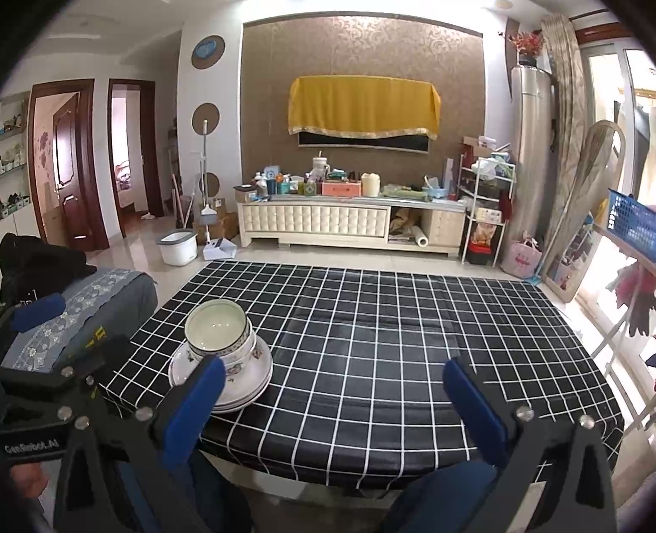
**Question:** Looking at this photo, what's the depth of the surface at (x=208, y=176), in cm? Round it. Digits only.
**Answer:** 217

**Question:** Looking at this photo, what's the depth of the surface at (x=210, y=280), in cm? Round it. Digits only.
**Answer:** 73

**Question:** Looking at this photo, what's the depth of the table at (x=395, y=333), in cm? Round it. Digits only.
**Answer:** 53

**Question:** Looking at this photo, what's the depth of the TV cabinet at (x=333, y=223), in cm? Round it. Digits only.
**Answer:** 190

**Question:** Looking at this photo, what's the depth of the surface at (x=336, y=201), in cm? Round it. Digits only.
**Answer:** 180

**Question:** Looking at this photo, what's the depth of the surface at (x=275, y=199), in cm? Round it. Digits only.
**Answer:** 186

